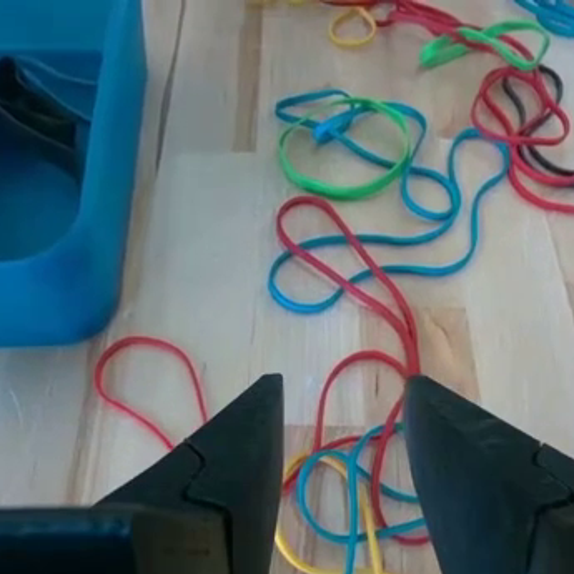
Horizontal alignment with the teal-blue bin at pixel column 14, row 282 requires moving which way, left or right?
Left.
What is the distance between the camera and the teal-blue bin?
~14.6 centimeters.
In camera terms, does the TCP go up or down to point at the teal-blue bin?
Up.
